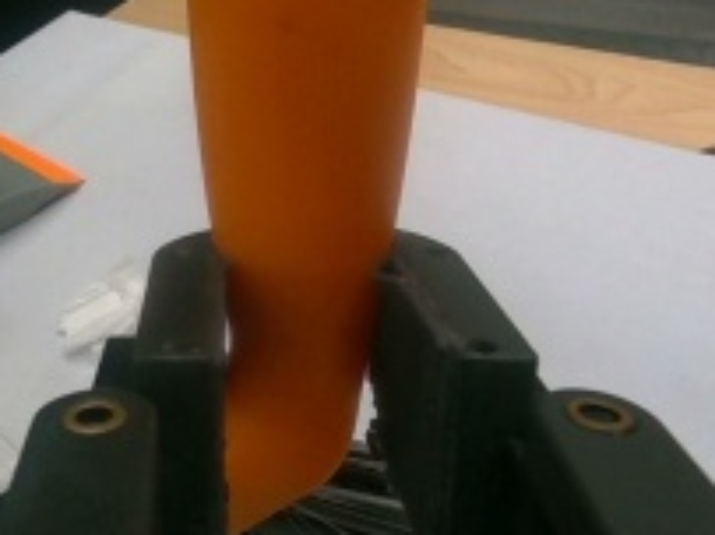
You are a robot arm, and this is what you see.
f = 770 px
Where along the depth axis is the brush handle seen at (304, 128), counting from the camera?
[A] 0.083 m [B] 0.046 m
A
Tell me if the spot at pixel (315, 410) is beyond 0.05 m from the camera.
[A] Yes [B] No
A
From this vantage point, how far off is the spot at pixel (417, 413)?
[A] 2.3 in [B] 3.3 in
B
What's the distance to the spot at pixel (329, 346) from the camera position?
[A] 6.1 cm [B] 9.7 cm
B
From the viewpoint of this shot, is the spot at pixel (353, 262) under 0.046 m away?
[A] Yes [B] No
B
